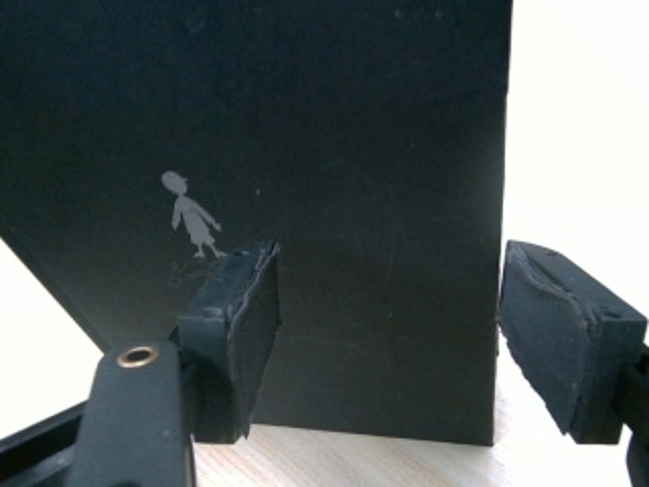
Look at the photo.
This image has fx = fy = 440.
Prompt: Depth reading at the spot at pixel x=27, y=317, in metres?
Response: 0.278 m

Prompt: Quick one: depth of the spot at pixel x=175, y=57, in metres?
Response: 0.090 m

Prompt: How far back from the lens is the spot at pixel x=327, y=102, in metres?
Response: 0.074 m

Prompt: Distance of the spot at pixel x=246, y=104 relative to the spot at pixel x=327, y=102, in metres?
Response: 0.024 m

